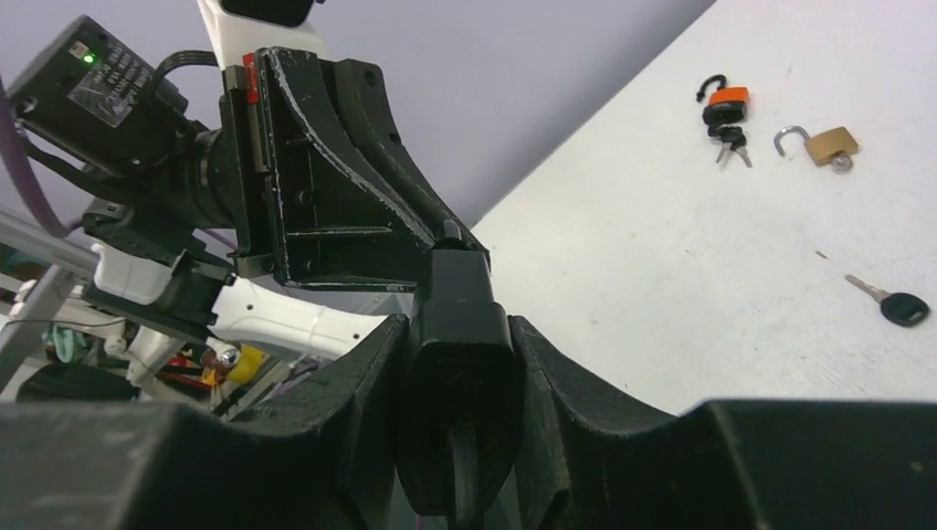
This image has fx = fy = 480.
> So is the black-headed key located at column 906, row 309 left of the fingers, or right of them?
Easy: right.
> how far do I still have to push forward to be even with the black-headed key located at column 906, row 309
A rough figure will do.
Something like 14 cm.
